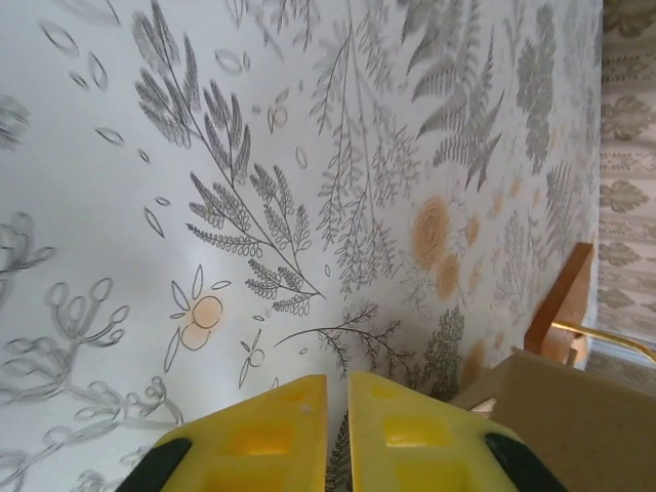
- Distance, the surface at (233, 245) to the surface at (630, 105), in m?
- Close to 0.571 metres.
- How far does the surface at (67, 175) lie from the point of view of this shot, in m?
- I'd estimate 0.090 metres.
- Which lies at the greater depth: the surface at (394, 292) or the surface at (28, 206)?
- Looks like the surface at (394, 292).
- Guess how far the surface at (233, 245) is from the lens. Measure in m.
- That's 0.127 metres.
